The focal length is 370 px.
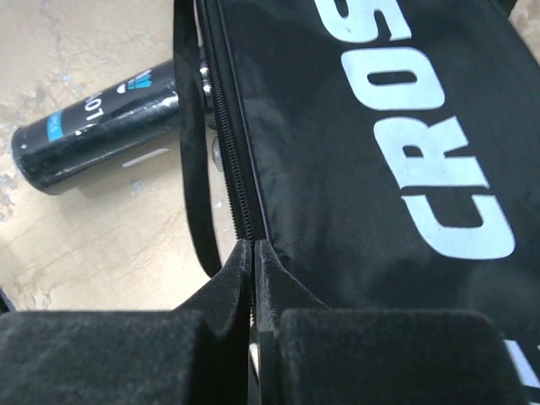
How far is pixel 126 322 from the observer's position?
0.108 feet

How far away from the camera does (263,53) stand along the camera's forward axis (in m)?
0.210

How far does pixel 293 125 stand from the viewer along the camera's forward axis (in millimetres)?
198

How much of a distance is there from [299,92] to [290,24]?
4.8 centimetres

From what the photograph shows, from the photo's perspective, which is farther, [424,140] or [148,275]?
[148,275]

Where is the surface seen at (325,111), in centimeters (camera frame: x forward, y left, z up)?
(20.3, -3.0, 5.0)

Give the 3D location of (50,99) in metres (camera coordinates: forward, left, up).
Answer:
(0.372, 0.229, 0.108)

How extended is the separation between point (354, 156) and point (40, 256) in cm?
32.6

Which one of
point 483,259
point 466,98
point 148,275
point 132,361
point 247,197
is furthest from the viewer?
point 148,275

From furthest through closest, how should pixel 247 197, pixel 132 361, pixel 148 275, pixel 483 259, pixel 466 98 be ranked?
1. pixel 148 275
2. pixel 466 98
3. pixel 483 259
4. pixel 247 197
5. pixel 132 361

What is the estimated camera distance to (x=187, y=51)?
0.262 metres

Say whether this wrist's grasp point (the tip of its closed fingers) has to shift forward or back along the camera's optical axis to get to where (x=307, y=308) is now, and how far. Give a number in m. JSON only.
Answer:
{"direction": "back", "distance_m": 0.070}

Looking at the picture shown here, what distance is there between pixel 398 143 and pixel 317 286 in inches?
3.56

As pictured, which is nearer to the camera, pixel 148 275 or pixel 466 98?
pixel 466 98

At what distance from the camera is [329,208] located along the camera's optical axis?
189mm

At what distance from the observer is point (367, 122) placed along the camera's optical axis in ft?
0.670

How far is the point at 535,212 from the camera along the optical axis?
0.198 meters

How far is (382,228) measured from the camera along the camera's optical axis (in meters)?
0.189

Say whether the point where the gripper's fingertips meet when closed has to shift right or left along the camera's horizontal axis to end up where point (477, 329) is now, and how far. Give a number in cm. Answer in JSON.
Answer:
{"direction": "right", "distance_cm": 2.6}

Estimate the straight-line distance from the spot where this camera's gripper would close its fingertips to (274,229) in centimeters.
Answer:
3.2

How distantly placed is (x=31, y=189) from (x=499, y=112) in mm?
408

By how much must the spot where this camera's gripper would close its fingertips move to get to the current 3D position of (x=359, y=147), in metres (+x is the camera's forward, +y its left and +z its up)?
(0.050, -0.055, 0.047)

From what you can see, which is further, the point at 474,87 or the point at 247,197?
the point at 474,87

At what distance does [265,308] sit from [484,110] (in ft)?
0.640

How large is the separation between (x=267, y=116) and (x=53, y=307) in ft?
0.979

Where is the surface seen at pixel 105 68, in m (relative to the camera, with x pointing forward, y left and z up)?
(0.362, 0.165, 0.134)

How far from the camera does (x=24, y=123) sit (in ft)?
1.233
